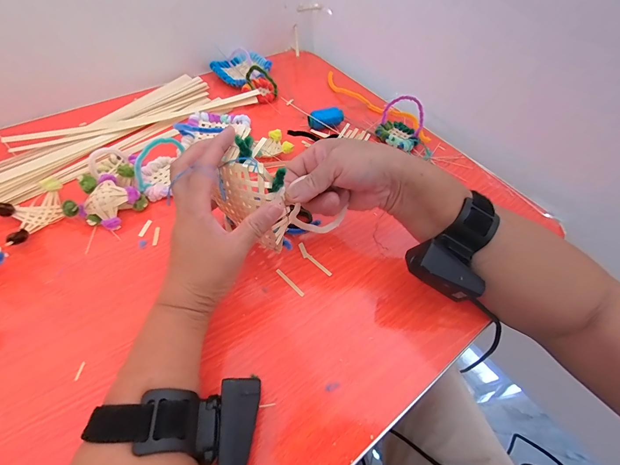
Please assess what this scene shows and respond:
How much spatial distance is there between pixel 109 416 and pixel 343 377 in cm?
17.8

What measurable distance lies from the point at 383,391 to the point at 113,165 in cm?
41.6

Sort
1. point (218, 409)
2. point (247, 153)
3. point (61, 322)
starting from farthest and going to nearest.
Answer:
point (61, 322) > point (247, 153) > point (218, 409)

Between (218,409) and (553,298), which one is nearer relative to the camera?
(218,409)

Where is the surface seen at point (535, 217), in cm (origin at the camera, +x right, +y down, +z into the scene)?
(30.9, -2.0, 41.8)

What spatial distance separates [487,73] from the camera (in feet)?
1.254

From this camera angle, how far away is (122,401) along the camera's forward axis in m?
0.197

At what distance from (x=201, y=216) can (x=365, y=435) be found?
224 millimetres

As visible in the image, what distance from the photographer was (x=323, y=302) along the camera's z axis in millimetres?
314

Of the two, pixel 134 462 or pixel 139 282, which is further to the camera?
pixel 139 282

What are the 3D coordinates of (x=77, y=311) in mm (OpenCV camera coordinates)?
(-224, 76, 295)

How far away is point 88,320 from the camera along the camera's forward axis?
290 mm

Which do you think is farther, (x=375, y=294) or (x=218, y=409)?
(x=375, y=294)

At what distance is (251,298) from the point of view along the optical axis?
313mm

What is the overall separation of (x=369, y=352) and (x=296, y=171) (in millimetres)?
188

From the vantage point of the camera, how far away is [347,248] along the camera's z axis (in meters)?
0.356

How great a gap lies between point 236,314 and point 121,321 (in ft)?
0.349

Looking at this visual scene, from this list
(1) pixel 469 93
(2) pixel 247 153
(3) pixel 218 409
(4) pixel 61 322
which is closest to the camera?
(3) pixel 218 409

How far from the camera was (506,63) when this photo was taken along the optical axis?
0.342 metres

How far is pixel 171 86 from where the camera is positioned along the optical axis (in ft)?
1.713

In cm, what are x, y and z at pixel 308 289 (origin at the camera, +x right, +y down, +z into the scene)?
(-0.2, 6.0, 32.3)

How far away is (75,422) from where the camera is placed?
9.57 inches

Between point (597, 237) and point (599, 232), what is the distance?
1.4 centimetres
